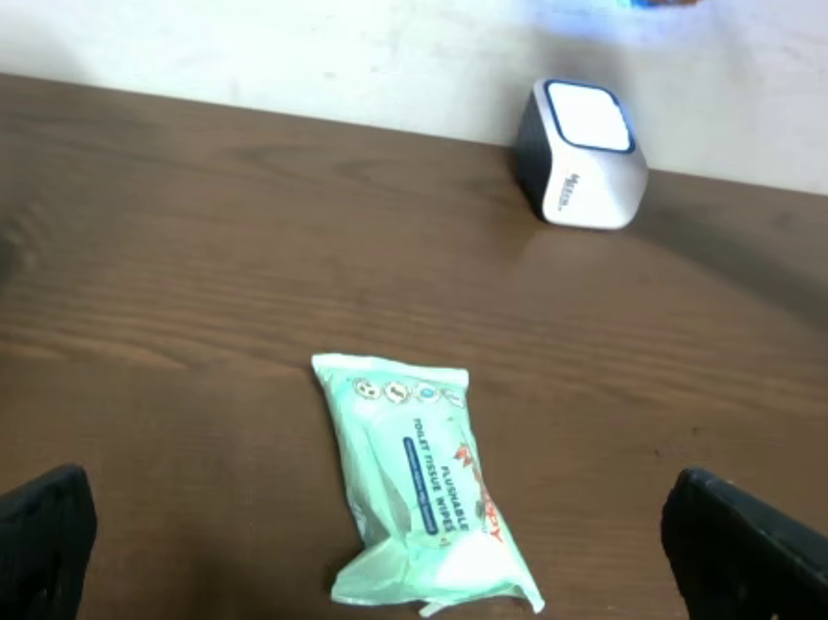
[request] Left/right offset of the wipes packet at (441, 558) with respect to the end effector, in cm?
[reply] right: 2.6cm
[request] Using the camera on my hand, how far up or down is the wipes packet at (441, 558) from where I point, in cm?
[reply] down: 12.2cm
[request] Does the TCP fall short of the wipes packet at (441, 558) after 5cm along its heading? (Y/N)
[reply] Y
